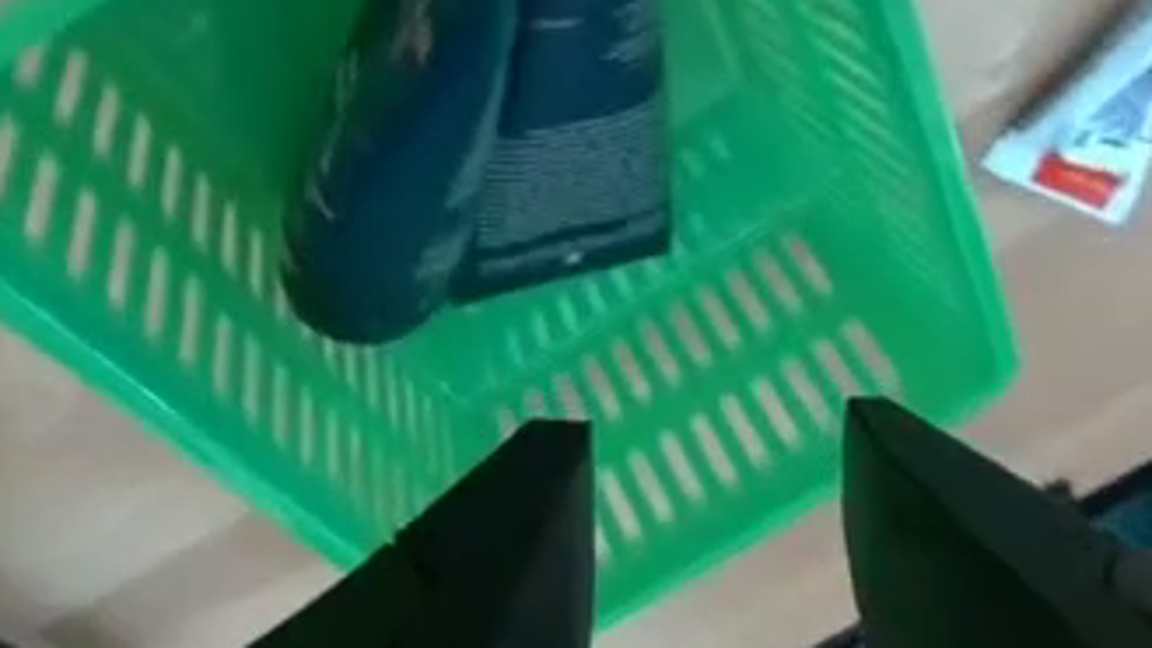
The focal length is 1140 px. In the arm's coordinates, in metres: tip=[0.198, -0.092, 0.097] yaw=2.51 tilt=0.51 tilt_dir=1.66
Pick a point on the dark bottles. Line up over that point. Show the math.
Dark bottles: at (495, 54)
Spot straight below the gripper: (504, 62)
Error right in the picture: about -0.001 m
Error up in the picture: about 0.002 m
Picture right, in the arm's axes = (cos(yaw), sin(yaw)) = (cos(2.51), sin(2.51)) = (-0.807, 0.590)
Picture up, in the arm's axes = (-sin(yaw), cos(yaw)) = (-0.590, -0.807)
Move = error right * picture right + error up * picture up = -0.001 * (-0.807, 0.590) + 0.002 * (-0.590, -0.807) = (0.000, -0.002) m
Goal = tip + move = (0.198, -0.092) + (0.000, -0.002) = (0.198, -0.094) m
Length of the move = sqrt(0.000^2 + (-0.002)^2) = 0.002 m
Lined up already (within 0.02 m)? 0.002 < 0.02, so yes
